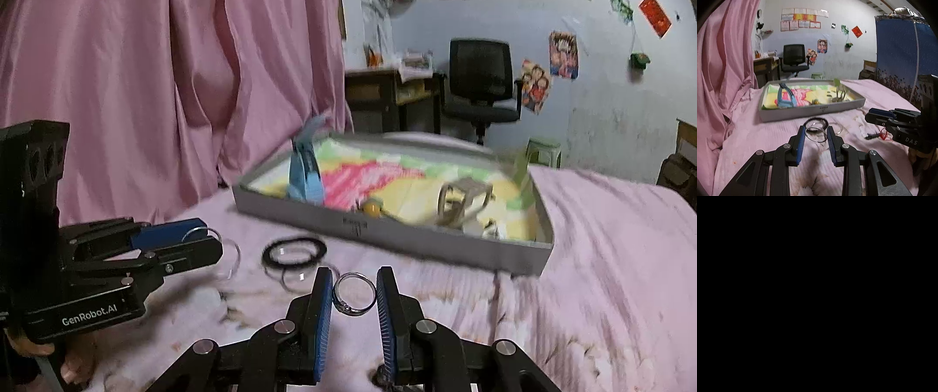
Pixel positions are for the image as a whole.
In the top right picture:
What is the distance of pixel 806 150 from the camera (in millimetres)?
132

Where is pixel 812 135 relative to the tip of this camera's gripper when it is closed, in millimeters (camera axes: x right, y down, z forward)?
(-6, 23, 37)

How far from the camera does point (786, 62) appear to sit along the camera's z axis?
1.687 m

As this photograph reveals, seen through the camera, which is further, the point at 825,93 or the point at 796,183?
the point at 825,93

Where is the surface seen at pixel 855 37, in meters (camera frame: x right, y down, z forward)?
(1.128, -1.923, 1.956)

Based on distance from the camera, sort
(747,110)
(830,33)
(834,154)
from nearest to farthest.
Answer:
(834,154)
(747,110)
(830,33)

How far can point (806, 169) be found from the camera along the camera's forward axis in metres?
0.104

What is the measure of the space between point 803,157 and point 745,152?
0.355 ft

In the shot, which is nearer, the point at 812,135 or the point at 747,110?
the point at 812,135

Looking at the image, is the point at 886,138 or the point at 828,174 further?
the point at 886,138

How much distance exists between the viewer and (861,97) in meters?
0.334

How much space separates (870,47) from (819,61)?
1891mm

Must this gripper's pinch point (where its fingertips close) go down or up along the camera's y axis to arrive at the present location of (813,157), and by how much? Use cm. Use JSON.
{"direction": "down", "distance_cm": 4.2}

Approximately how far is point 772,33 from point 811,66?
1.283 metres

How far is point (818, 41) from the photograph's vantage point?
6.020 ft

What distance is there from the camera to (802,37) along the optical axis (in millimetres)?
1694

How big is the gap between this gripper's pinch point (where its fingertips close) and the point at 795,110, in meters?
0.101

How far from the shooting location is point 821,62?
2124 millimetres

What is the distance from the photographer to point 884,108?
301 mm

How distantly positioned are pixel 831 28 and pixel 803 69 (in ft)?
4.637

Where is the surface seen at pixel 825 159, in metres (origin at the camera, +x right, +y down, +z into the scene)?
(0.014, 0.079, 0.119)

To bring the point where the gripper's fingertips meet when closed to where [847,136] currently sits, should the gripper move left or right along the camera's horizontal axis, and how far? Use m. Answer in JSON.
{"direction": "right", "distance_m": 0.062}

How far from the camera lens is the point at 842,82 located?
649 mm

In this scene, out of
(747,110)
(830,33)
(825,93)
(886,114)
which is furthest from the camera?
(830,33)

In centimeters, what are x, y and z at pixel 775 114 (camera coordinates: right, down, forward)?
(-9.5, 2.2, 20.2)

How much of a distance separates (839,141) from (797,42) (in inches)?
87.78

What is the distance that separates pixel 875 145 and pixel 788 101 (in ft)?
0.797
